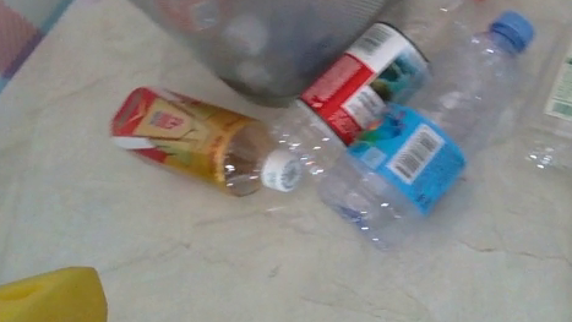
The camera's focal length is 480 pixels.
The gold-and-red bottle seen at x=190, y=137 is not as close as the blue-labelled bottle seen at x=417, y=156 to which side edge of the photo, left or right?
right
If a robot correctly reported which side of the red-labelled bottle seen at x=368, y=76 the gold-and-red bottle seen at x=190, y=137 is on, what did it report, right or left?
left
If the robot collected items in top-down order as shown in the photo, which of the blue-labelled bottle seen at x=417, y=156 or the red-labelled bottle seen at x=368, y=76 would be collected later?
the blue-labelled bottle
Reading the photo right to left like a line of Arabic text, do you come to the blue-labelled bottle seen at x=417, y=156 after or before the photo's centre?
before
